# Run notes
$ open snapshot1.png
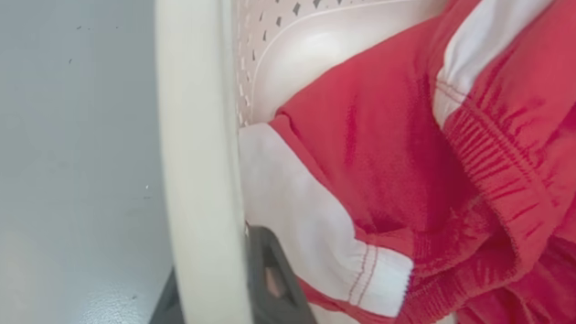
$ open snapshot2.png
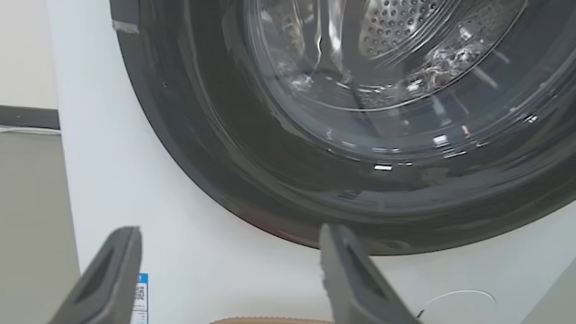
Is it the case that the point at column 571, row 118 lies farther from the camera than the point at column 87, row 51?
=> Yes
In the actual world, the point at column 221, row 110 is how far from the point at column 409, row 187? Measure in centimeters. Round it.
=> 20 cm
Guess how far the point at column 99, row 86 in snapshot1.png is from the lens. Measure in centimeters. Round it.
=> 36 cm
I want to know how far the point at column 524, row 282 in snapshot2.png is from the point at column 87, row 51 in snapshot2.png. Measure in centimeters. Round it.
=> 58 cm
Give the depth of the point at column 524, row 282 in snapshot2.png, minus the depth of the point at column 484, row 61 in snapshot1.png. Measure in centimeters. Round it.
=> 44 cm
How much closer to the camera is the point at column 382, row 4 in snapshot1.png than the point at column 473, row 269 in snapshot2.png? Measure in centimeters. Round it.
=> 35 cm
